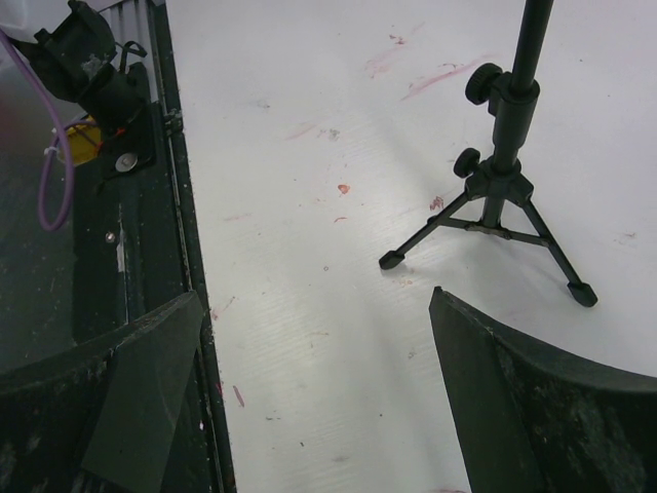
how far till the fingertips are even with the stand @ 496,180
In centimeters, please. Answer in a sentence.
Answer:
The approach depth from the fingertips to the stand @ 496,180 is about 12.1 centimeters.
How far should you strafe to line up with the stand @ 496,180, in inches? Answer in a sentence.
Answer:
The lateral shift required before the jaws line up with the stand @ 496,180 is 4.5 inches right.
